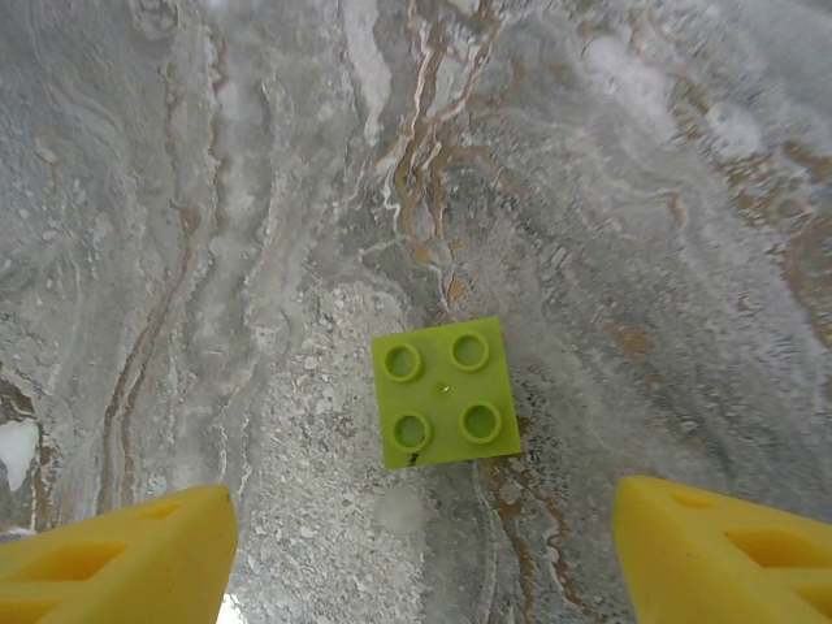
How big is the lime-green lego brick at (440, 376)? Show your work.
Physical span ≈ 3.1 cm
Edges: (432, 328), (454, 460)
Span in pixels = √((454 - 432)² + (460 - 328)²) = 134 px
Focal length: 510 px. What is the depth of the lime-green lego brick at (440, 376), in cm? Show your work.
Depth = focal length · physical span / span in pixels = 510 · 3.1 / 134 = 11.8 cm
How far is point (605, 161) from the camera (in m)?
0.142
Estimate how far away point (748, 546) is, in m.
0.071
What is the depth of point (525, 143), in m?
0.148
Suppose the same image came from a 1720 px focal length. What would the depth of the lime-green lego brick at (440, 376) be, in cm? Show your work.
Depth = focal length · physical span / span in pixels = 1720 · 3.1 / 134 = 39.8 cm
